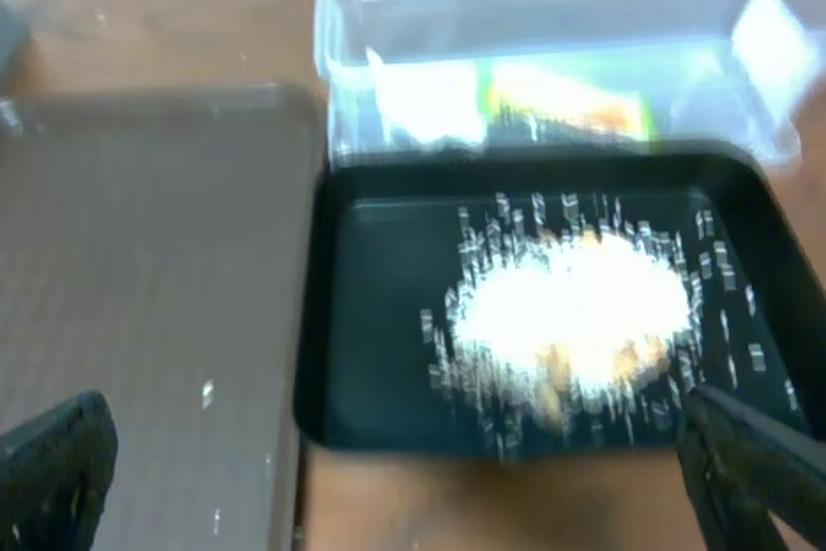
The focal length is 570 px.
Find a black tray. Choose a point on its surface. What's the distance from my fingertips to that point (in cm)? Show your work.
Where the fingertips would meet: pixel (383, 441), depth ≈ 9.5 cm
Black tray: pixel (373, 408), depth ≈ 30.8 cm
Ahead = object depth - fingertip depth = 30.8 - 9.5 = 21.3 cm
Right of the fingertips ≈ -0.6 cm
Down from the fingertips ≈ 6.1 cm
Distance = √(ahead² + right² + down²) = √(21.3² + (-0.6)² + 6.1²) = 22.2 cm
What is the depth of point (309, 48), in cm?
50.3
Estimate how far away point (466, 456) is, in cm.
29.1
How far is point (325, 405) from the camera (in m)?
0.31
